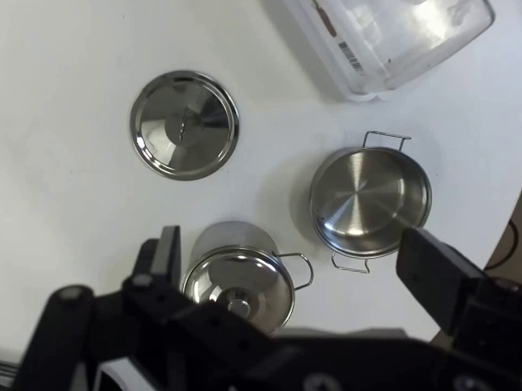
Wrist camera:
spatial distance the pot at pixel (371, 191) to the lid at pixel (184, 117): 18 centimetres
object width the lid at pixel (184, 117): 10 centimetres
